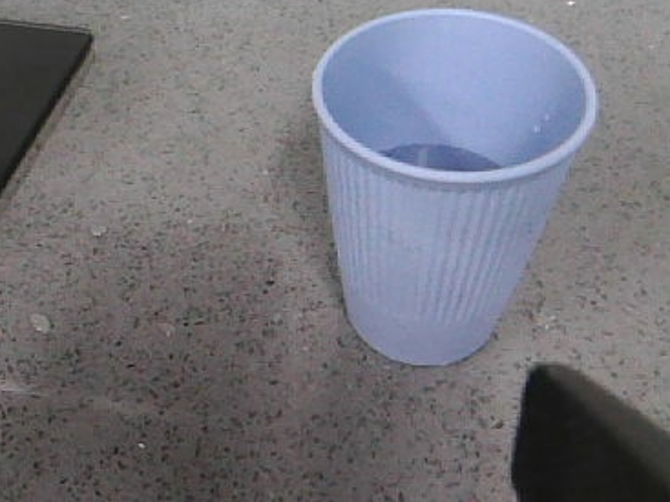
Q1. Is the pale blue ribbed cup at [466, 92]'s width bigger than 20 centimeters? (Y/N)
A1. N

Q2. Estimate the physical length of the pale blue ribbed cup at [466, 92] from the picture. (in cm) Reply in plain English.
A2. The real-world length of the pale blue ribbed cup at [466, 92] comes to approximately 11.7 centimeters.

